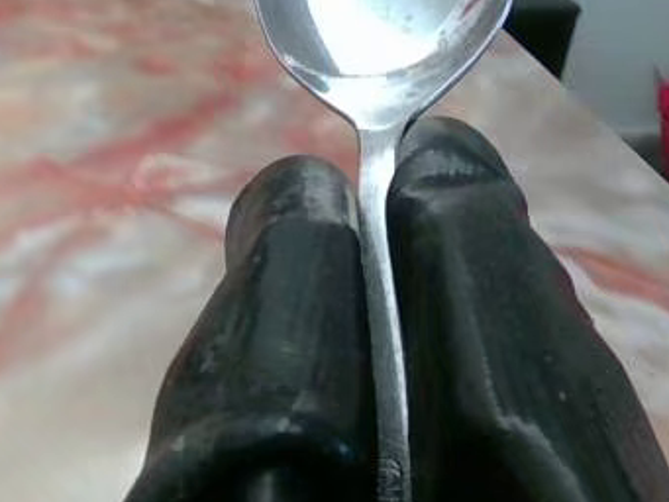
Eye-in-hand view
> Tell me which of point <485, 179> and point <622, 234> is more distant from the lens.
Point <622, 234>.
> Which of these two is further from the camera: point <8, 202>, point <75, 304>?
Point <8, 202> is further away.
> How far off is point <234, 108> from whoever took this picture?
38.7 centimetres, roughly.
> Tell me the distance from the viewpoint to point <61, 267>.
Roughly 27.9 centimetres from the viewpoint.
